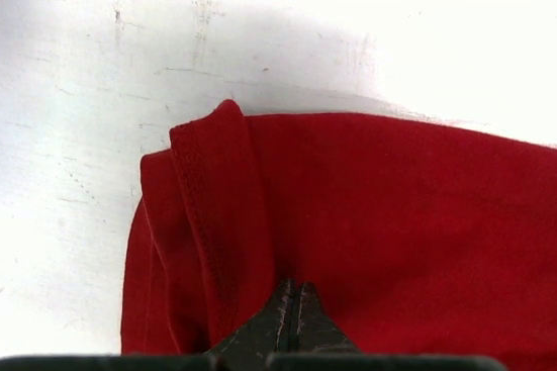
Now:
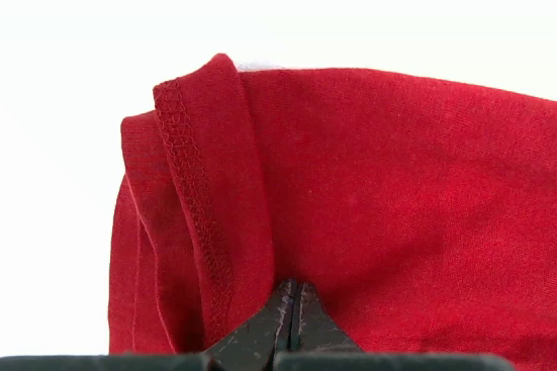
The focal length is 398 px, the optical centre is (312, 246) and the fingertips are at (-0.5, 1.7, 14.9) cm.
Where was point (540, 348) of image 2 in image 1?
[519, 363]
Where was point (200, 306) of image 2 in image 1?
[207, 318]
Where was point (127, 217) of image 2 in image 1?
[141, 242]
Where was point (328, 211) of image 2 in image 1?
[324, 235]
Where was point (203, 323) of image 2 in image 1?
[209, 332]
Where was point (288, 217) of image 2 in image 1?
[288, 239]
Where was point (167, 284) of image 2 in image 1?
[176, 300]
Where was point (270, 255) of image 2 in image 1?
[271, 270]
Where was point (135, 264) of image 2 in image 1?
[148, 284]
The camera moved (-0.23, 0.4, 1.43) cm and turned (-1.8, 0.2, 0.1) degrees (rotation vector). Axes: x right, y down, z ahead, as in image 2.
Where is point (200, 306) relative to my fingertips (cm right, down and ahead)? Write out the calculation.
Same point in image 1: (207, 318)
Lens distortion: small
With the camera's turn undone = (207, 318) rotated by (1.8, -0.2, -0.1) degrees = (206, 305)
Parallax in x = 206 - 200 = 6 px, too small to triangulate
Estimated depth ≈ 14.5 cm
Right of the camera = (x - centre x) * depth / focal length = (200 - 312) * 14.5 / 398 = -4.1 cm
Down from the camera = (y - centre y) * depth / focal length = (306 - 246) * 14.5 / 398 = 2.2 cm
From the fingertips = (right, down, depth) - fingertips = (-4.1, 2.2, 14.5) - (-0.5, 1.7, 14.9) = (-3.6, 0.5, -0.4) cm
Between the fingers? maybe
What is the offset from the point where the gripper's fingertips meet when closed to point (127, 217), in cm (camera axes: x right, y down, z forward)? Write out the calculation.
Same point in image 1: (141, 242)
Lens distortion: small
With the camera's turn undone = (141, 242) rotated by (1.8, -0.2, -0.1) degrees = (139, 230)
Parallax in y = 230 - 217 = 13 px
Pixels from centre = 230 - 246 = -16 px
Depth = (focal length * move down - pixels from centre * move ahead) / parallax = (398 * 0.4 - (-16) * 1.43) / 13 = (159.2 - (-22.88)) / 13 = 182.08 / 13 = 14.0 cm
Right of the camera = (x - centre x) * depth / focal length = (127 - 312) * 14.0 / 398 = -6.5 cm
Down from the camera = (y - centre y) * depth / focal length = (217 - 246) * 14.0 / 398 = -1.0 cm
From the fingertips = (right, down, depth) - fingertips = (-6.5, -1.0, 14.0) - (-0.5, 1.7, 14.9) = (-6.0, -2.7, -0.9) cm
Between the fingers? no
